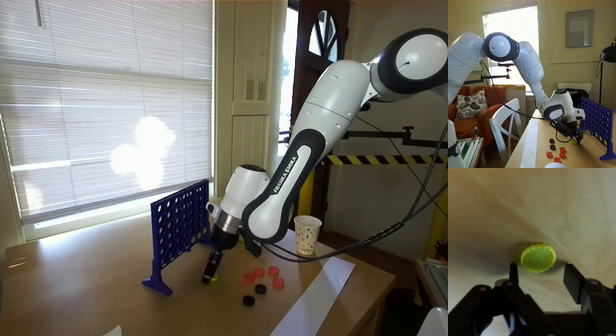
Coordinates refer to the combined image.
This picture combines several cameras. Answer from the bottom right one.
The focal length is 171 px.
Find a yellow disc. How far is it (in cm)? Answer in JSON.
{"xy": [538, 258], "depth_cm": 15.5}
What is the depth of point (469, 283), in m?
0.18
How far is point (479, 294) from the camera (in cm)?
10.9
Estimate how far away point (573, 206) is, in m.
0.13
